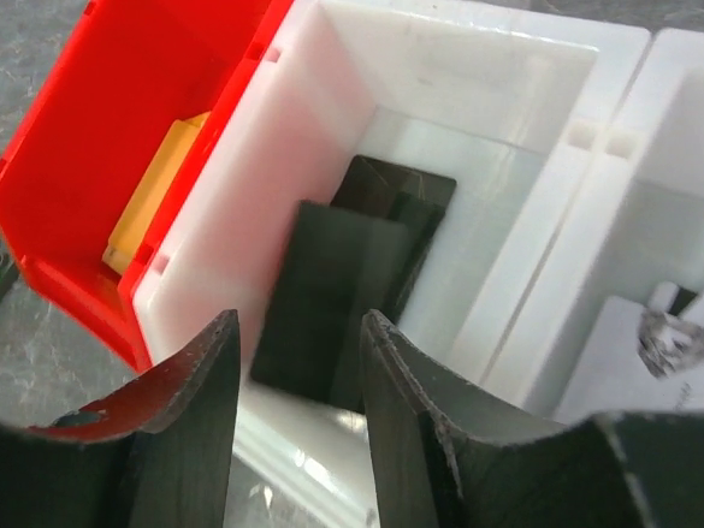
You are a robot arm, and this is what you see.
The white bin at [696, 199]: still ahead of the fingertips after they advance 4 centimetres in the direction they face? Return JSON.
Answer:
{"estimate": true}
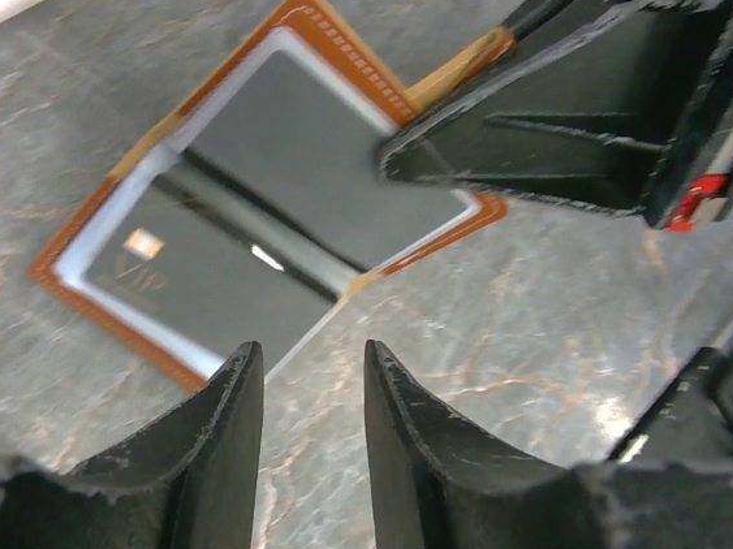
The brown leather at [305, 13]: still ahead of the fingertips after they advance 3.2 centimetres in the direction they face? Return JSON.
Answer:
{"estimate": true}
